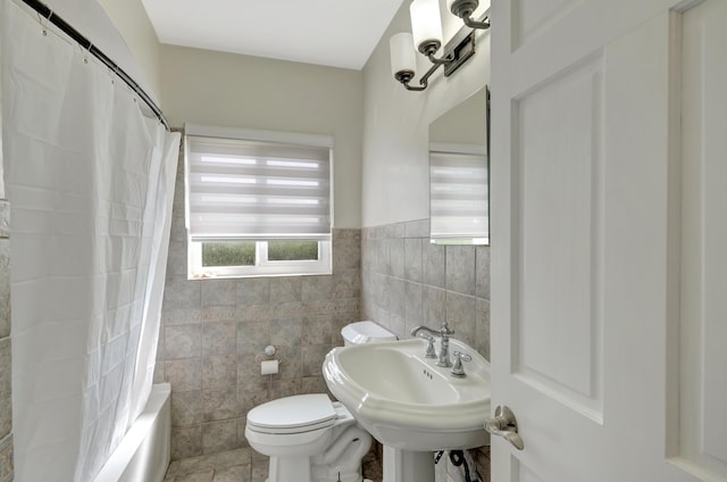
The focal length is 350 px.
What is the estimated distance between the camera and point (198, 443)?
6.84ft

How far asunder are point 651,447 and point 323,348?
6.61ft

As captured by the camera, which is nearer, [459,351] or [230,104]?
[459,351]

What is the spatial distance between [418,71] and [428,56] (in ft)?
1.08

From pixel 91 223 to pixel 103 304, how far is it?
28cm

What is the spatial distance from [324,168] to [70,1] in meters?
1.43

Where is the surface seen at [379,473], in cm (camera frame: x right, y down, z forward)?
(9, 131, 195)

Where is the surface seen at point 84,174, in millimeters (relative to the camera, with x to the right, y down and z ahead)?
(-833, -199, 1037)

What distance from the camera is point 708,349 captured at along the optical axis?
400 mm

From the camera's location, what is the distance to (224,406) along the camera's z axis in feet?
7.00

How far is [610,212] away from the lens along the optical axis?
1.66 feet

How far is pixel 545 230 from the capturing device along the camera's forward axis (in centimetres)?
63

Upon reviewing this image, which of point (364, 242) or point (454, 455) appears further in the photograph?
point (364, 242)

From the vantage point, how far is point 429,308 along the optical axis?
1.48 metres

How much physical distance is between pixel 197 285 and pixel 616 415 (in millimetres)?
2108

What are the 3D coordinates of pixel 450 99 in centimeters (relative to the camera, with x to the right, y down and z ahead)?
(33, -54, 133)

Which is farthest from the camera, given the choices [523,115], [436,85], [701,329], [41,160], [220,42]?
[220,42]

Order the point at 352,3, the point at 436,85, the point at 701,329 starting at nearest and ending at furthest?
the point at 701,329 < the point at 436,85 < the point at 352,3

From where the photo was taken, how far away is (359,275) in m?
2.38

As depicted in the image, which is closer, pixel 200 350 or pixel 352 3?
pixel 352 3

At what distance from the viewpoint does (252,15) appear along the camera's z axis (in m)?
1.81

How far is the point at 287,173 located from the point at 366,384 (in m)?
1.48

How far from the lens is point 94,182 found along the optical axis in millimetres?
1070
